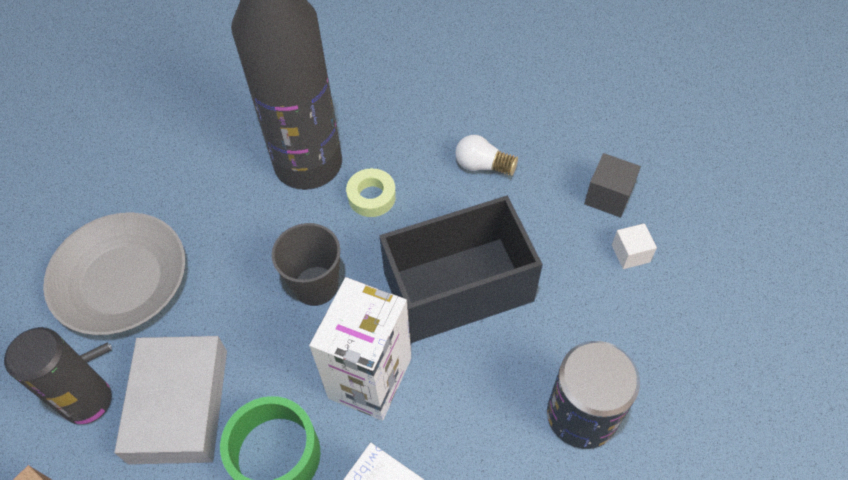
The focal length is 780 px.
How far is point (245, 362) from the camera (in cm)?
85.0
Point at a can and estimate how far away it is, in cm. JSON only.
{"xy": [592, 394], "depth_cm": 71.0}
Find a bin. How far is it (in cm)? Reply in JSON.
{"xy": [459, 263], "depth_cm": 90.6}
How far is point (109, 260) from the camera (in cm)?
91.6
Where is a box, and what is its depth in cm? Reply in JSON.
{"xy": [363, 348], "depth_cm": 70.3}
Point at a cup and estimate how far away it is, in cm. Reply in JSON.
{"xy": [308, 261], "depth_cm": 89.6}
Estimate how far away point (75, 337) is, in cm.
87.0
